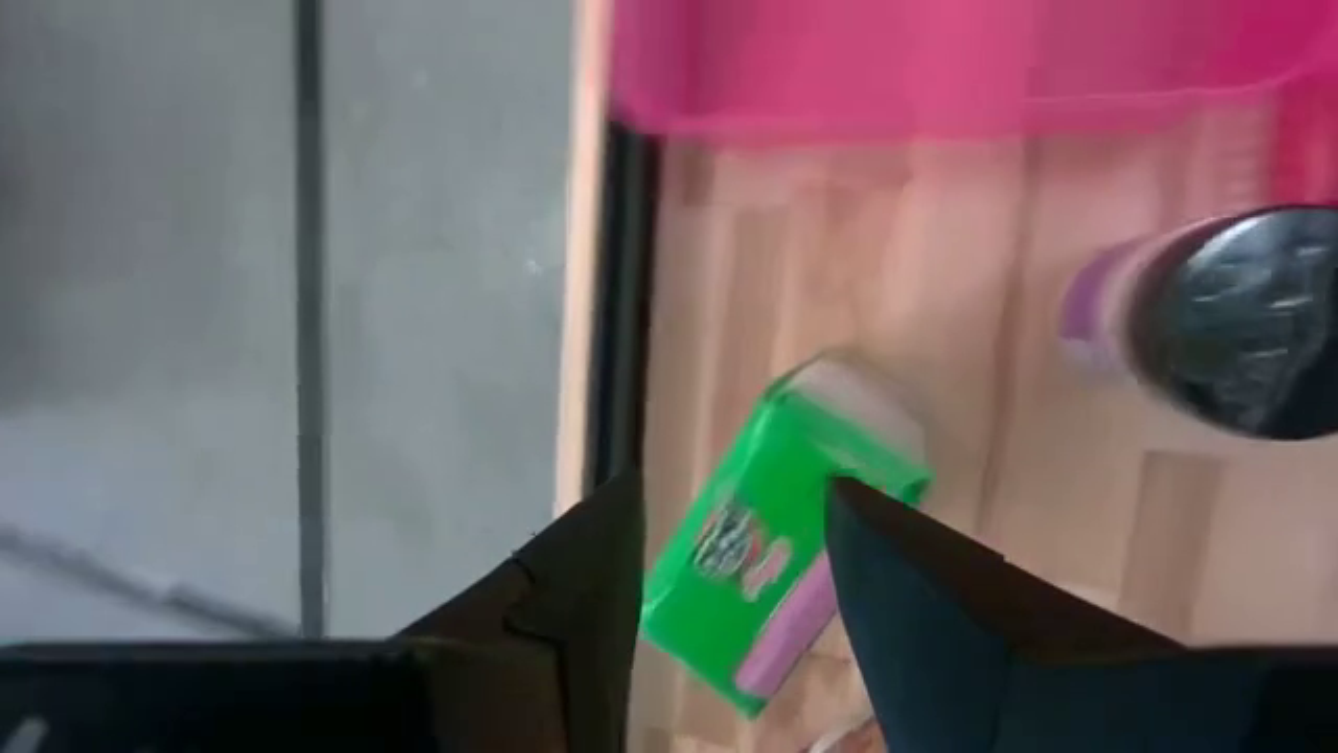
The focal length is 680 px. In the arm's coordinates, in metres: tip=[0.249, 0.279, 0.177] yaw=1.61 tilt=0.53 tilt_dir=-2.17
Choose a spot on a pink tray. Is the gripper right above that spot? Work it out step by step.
Pink tray: pixel (764, 72)
Where the gripper would land: (802, 464)
Error right in the picture ≈ -0.044 m
Error up in the picture ≈ 0.131 m
Picture right, in the arm's axes = (cos(yaw), sin(yaw)) = (cos(1.61), sin(1.61)) = (-0.039, 0.999)
Picture up, in the arm's axes = (-sin(yaw), cos(yaw)) = (-0.999, -0.039)
Move = error right * picture right + error up * picture up = -0.044 * (-0.039, 0.999) + 0.131 * (-0.999, -0.039) = (-0.129, -0.049) m
New position = tip + move = (0.249, 0.279) + (-0.129, -0.049) = (0.120, 0.230) m
Length of the move = sqrt((-0.129)^2 + (-0.049)^2) = 0.138 m
Lined up (within 0.02 m)? 0.138 >= 0.02, so no
